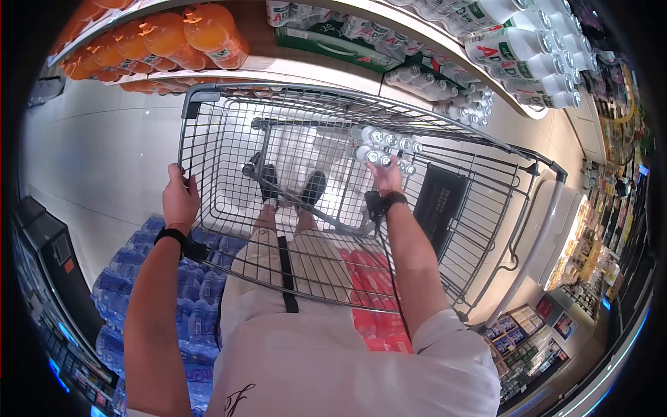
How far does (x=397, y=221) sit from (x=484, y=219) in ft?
0.787

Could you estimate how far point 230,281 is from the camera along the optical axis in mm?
473

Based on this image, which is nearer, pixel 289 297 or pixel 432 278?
pixel 432 278

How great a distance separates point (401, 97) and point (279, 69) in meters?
0.390

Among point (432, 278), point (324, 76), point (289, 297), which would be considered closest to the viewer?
point (432, 278)

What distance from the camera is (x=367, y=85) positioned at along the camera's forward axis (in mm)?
576

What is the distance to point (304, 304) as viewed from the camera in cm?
39.6

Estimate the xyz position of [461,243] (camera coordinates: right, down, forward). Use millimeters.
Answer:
(329, 94, 497)

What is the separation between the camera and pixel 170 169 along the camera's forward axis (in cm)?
30.1

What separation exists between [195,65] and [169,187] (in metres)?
0.415

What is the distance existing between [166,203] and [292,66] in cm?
49.1

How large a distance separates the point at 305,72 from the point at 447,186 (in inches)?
20.53

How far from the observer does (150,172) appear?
103.2cm

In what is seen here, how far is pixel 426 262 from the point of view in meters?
0.366

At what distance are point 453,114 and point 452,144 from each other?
0.838 meters

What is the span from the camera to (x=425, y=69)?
1.482ft

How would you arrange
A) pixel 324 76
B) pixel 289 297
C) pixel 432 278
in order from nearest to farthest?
pixel 432 278 → pixel 289 297 → pixel 324 76

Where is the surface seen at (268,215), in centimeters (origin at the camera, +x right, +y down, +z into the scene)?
(-37.9, 4.3, 113.1)

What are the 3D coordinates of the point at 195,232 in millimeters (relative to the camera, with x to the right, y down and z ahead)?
(-818, 142, 1033)

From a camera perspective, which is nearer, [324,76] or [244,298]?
[244,298]

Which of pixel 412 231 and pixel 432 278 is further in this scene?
pixel 412 231

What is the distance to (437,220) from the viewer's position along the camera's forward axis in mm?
562

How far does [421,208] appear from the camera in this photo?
0.618m
